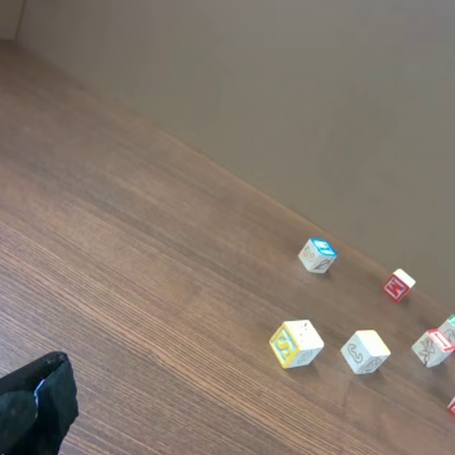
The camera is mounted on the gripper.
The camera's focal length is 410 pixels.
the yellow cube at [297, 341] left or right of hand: right
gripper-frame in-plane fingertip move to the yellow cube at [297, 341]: right by 17 millimetres, then down by 161 millimetres
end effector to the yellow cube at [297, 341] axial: 193 millimetres
